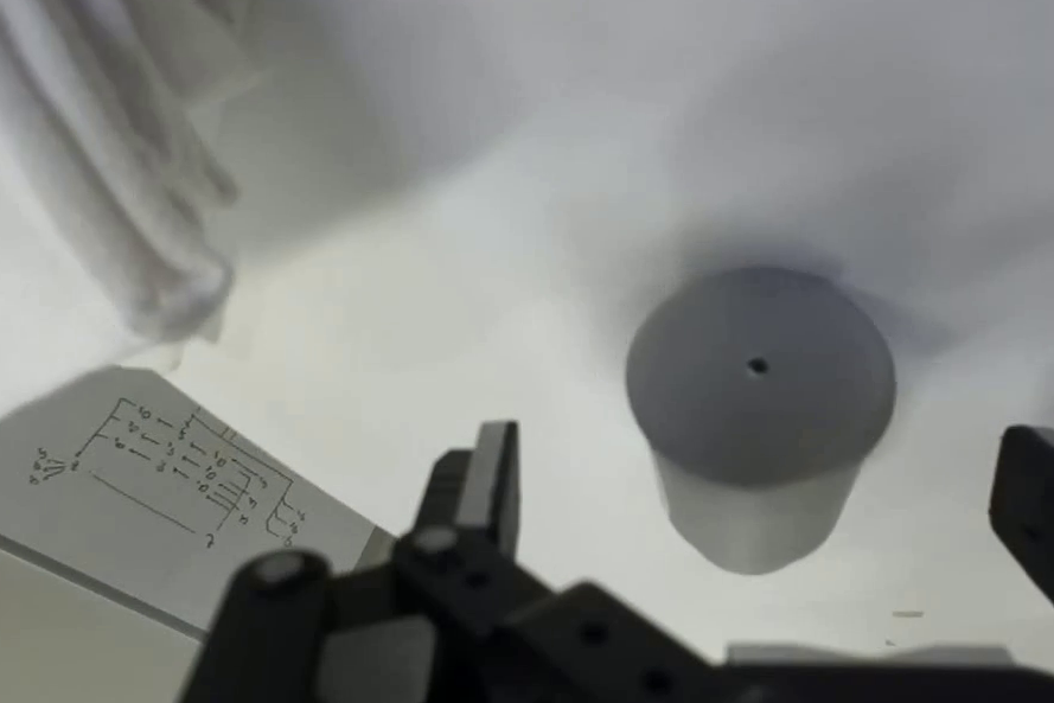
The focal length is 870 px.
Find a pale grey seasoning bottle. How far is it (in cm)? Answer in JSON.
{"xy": [760, 426], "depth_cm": 14.6}
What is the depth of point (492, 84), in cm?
14.8
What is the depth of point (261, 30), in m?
0.15
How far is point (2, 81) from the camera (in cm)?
10.2
